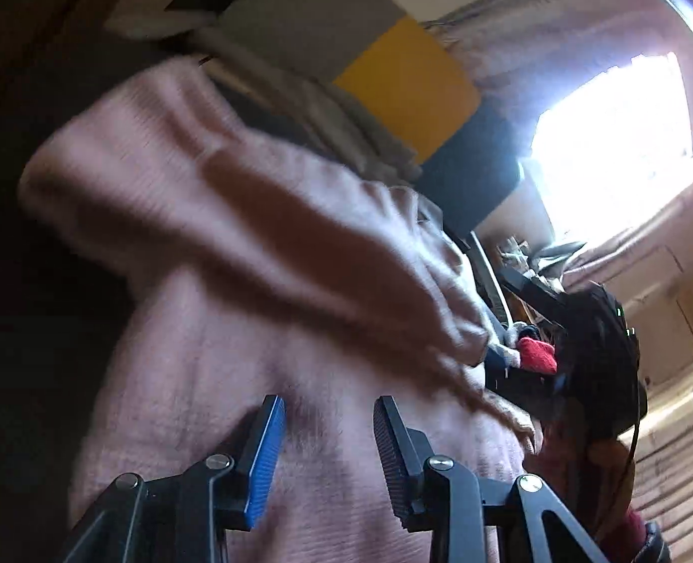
Which is closer to the camera if you compare the point at x=309, y=289 and the point at x=398, y=59? Format: JSON
Answer: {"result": "point at x=309, y=289"}
The point at x=366, y=57 is how far from the camera in centimeters? Format: JSON
Answer: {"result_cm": 66.7}
Quick one: depth of the point at x=256, y=460 in centimeters? Format: JSON
Answer: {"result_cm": 7.2}
How far off is the point at x=128, y=361 from whoever took this picture in centimeters? Format: JSON
Answer: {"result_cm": 8.1}
please estimate depth for the point at x=313, y=551
Give it in centimeters. Format: JSON
Answer: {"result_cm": 8.3}
what's the real distance the point at x=158, y=451 to the point at x=309, y=289
Give it in centimeters. Format: JSON
Answer: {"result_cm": 10.7}
